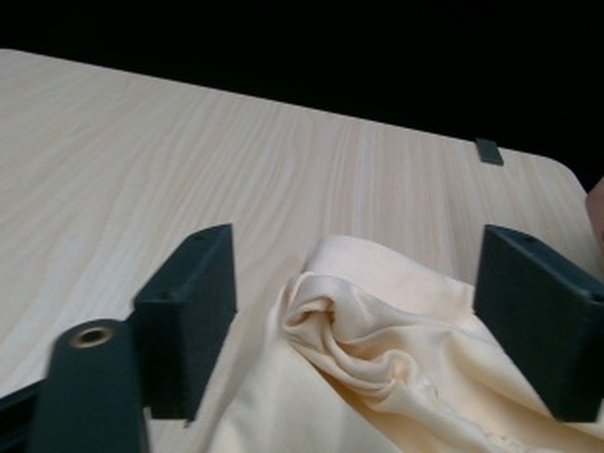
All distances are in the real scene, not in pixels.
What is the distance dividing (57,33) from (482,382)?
1.865 ft

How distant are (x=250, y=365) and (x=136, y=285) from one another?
0.078 m

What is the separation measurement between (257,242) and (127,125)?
17.3cm

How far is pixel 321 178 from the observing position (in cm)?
31.8

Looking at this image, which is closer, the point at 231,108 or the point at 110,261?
the point at 110,261

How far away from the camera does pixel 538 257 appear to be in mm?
80

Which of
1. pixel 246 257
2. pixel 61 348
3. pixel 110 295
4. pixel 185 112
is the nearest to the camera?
pixel 61 348

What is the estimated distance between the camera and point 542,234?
0.973ft

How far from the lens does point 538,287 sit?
0.253 ft

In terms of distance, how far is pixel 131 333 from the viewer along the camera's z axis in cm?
6.9

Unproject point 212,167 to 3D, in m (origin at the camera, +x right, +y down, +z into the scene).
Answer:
(-0.067, -0.045, 0.312)

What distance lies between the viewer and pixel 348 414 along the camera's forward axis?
0.544ft

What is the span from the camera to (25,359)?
0.588ft

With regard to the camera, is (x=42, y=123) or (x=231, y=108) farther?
(x=231, y=108)

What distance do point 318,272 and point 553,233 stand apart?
0.200 m

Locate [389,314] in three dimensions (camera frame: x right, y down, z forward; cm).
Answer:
(4.2, 4.2, 19.5)

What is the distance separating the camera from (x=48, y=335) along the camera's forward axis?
0.190m

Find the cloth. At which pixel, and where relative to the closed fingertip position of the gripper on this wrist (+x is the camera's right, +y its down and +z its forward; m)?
[374, 348], offset (0.019, 0.049, 0.077)
